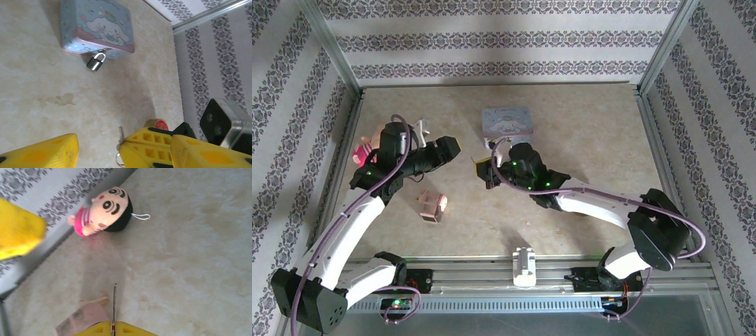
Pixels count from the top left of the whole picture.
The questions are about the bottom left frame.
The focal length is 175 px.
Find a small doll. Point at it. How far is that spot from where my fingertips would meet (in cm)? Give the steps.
Where the fingertips would meet: pixel (111, 330), depth: about 9.3 cm
Small doll: pixel (101, 212), depth: about 41.0 cm
Forward = object depth - fingertip depth = 41.0 - 9.3 = 31.7 cm
Right of the fingertips: about -2.1 cm
Down from the fingertips: about -15.9 cm
Total distance = sqrt(forward^2 + right^2 + down^2) = sqrt(31.7^2 + (-2.1)^2 + (-15.9)^2) = 35.5 cm
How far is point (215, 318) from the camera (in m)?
0.243
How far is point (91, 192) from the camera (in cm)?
64.1
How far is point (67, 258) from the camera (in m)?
0.507
